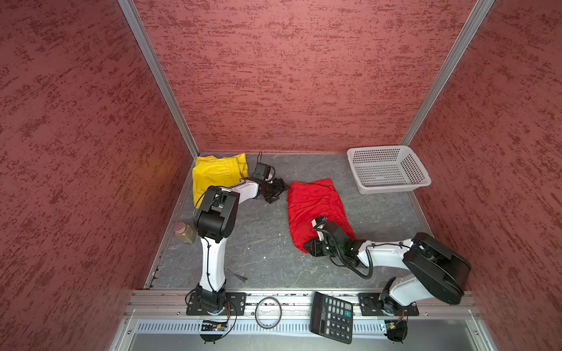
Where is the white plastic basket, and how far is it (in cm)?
(375, 170), 115.9 cm
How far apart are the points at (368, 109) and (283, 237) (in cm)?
73.4
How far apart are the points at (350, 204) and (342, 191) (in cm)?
8.4
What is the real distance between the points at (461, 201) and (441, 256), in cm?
47.6
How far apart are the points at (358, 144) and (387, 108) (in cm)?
25.7
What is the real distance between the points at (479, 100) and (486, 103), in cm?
3.1
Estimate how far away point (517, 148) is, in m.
0.628
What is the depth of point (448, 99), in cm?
90.5
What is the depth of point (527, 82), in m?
0.605
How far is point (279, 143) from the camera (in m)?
1.206
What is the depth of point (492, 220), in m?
0.700
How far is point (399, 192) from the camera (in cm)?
108.8
